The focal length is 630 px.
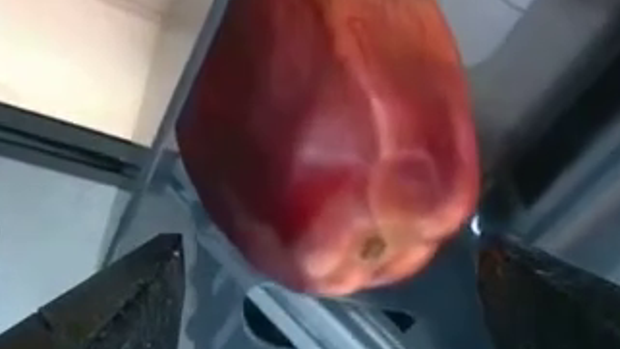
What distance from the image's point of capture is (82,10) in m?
0.17

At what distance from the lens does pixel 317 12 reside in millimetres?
125

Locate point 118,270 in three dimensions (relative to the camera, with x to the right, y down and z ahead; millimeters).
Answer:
(-26, 13, 86)

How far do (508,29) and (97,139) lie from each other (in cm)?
13.5

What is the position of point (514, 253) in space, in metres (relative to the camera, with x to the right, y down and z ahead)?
(0.032, 0.012, 0.099)

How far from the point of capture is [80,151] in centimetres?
21.0

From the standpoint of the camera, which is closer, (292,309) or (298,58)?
(298,58)

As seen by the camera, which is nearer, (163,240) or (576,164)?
(163,240)

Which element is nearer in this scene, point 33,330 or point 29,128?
point 33,330

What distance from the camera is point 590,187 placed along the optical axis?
0.697 feet

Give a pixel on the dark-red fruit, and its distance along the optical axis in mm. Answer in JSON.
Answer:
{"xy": [338, 112], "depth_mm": 123}

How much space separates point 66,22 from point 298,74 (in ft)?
0.29

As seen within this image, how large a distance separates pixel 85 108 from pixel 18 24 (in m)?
0.03

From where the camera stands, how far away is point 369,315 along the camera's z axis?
0.17 m

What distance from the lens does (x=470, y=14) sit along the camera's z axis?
7.27 inches

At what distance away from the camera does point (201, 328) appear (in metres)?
0.16

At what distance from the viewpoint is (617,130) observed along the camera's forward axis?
0.20 m
